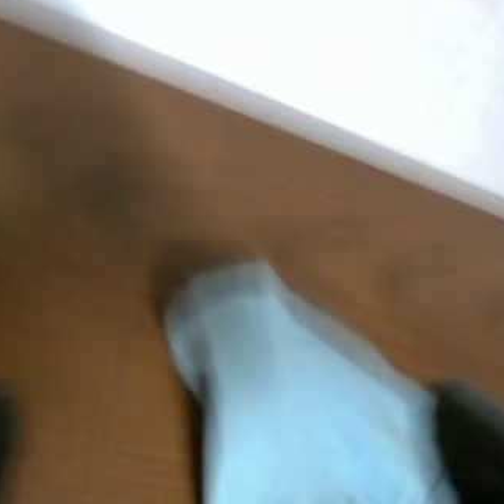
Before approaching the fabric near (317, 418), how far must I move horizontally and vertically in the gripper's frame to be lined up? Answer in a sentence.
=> In the tool frame, pointing the fingers straight at the fabric near (317, 418) calls for a shift of 2.1 inches right and 5.9 inches down.
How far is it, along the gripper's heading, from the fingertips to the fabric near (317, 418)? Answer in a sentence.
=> In the pointing direction, the distance still to close between the jaws and the fabric near (317, 418) is 5.3 inches.
